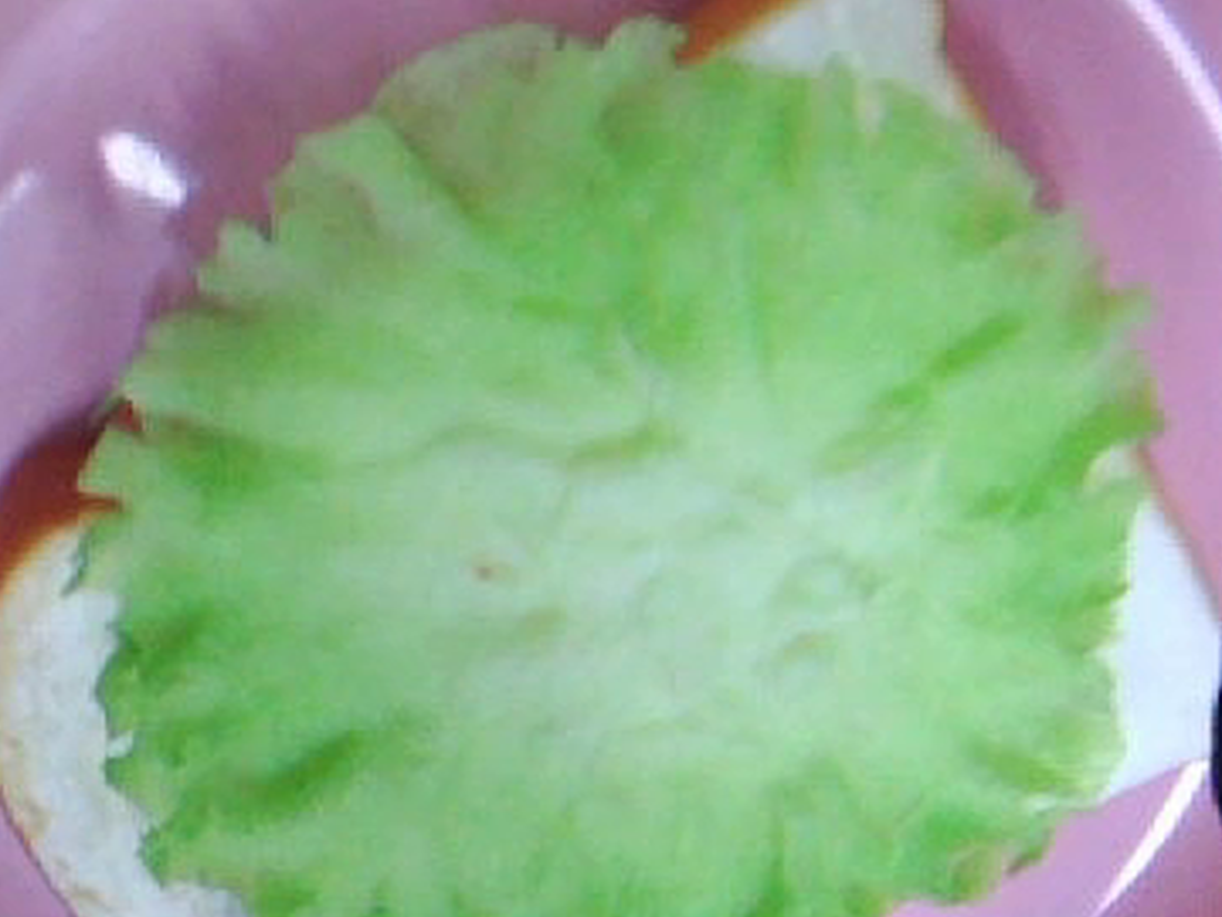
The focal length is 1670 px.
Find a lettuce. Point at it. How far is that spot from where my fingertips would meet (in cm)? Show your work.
Where the fingertips would meet: at (559, 661), depth: about 12.1 cm
Lettuce: at (609, 548), depth: about 18.2 cm
Ahead = object depth - fingertip depth = 18.2 - 12.1 = 6.1 cm
Right of the fingertips: about 0.5 cm
Down from the fingertips: about 0.4 cm
Distance = sqrt(ahead^2 + right^2 + down^2) = sqrt(6.1^2 + 0.5^2 + 0.4^2) = 6.1 cm
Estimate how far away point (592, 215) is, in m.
0.172
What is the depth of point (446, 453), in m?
0.177
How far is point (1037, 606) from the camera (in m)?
0.190
